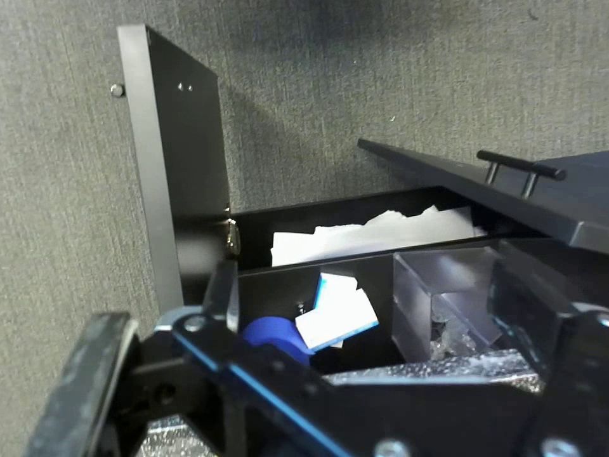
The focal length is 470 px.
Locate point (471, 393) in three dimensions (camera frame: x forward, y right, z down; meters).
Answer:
(0.097, 0.034, 0.034)

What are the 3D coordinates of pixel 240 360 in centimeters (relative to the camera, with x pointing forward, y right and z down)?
(9.3, -1.3, 2.7)

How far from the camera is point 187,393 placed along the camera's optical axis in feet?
0.377

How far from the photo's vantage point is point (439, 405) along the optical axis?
0.093 meters

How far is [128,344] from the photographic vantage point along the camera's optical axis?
0.106 metres

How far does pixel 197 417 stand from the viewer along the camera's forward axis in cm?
11.2

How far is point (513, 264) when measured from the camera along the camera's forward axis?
0.155 metres

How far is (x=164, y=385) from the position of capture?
0.112m

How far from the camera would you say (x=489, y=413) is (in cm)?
9.1

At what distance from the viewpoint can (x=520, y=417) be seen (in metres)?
0.090

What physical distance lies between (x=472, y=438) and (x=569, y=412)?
0.055 ft

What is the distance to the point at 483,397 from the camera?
9.6 centimetres

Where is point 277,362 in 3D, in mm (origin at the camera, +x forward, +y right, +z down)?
(95, -6, 27)

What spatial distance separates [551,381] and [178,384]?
82 millimetres
